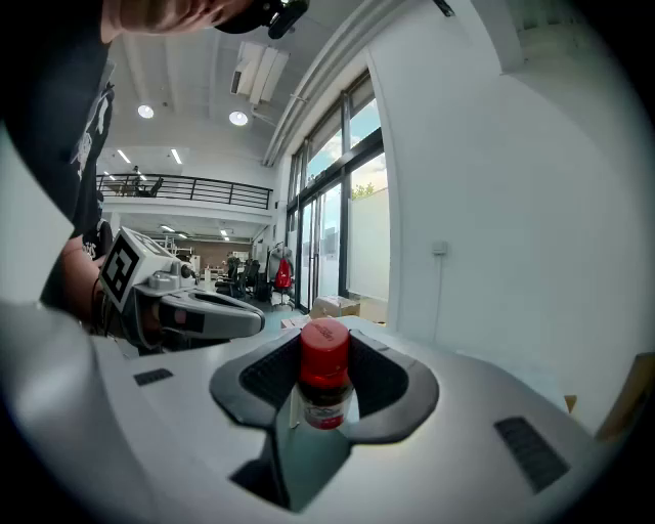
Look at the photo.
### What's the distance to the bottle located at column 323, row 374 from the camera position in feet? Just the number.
0.3

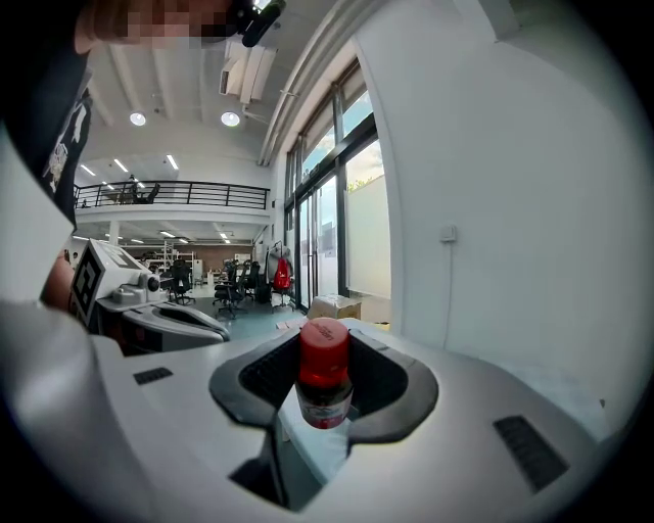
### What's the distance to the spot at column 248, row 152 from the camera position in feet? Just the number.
15.2

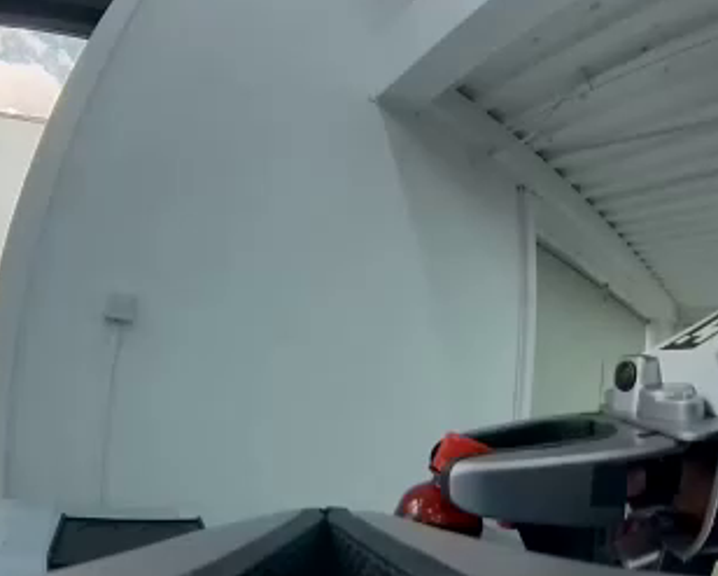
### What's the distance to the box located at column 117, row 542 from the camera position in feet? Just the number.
1.2

